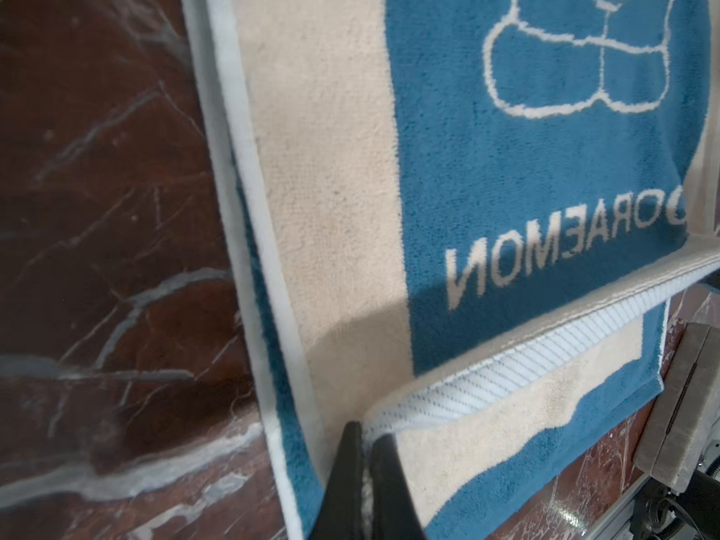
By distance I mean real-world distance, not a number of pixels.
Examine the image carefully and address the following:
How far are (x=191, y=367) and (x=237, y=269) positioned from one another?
3.1 centimetres

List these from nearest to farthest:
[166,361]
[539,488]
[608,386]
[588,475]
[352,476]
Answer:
[352,476], [166,361], [539,488], [608,386], [588,475]

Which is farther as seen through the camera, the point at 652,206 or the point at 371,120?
the point at 652,206

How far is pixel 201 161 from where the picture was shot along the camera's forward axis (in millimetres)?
87

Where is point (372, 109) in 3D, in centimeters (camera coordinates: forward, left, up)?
(9.5, -0.4, 4.7)

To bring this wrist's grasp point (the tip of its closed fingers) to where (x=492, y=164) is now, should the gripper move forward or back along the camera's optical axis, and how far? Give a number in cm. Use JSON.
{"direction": "forward", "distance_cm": 2.4}

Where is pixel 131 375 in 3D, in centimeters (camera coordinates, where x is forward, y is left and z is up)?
(8.9, 6.5, -2.8)

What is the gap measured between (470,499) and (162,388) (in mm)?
171

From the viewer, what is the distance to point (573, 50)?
0.418ft

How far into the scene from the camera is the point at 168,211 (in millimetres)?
86

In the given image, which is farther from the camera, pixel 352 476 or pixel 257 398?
pixel 257 398

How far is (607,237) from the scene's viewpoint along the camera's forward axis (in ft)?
0.54

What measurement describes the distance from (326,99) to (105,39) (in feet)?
0.17

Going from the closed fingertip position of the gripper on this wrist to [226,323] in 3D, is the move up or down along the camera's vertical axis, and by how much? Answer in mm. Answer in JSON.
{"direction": "up", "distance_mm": 35}

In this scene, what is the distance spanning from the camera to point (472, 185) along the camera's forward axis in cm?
11.7

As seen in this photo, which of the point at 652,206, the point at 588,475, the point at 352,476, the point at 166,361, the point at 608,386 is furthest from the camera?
the point at 588,475

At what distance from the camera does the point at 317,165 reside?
0.312 ft

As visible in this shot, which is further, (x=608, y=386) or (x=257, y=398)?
(x=608, y=386)

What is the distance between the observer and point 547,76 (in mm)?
123

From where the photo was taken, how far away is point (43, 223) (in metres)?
0.07

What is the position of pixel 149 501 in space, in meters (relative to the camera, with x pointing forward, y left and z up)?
(0.097, 0.066, -0.068)

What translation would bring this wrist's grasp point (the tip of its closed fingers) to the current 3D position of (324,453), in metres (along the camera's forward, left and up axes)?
(0.025, 0.016, -0.016)

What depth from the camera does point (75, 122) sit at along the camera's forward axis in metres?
0.07

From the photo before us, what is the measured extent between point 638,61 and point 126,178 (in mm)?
230

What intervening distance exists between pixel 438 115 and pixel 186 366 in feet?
0.37

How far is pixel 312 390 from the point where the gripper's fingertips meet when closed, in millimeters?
29

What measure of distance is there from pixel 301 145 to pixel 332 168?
0.01 m
